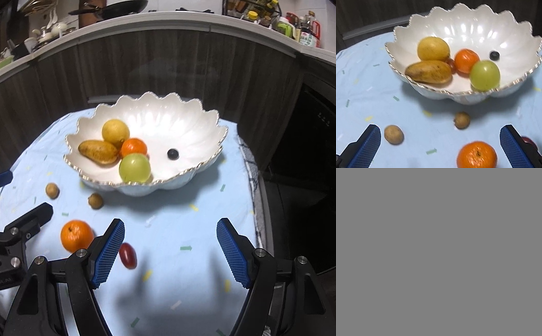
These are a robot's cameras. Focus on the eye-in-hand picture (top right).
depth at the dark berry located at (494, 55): 29 cm
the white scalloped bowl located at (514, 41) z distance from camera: 30 cm
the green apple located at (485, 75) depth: 22 cm
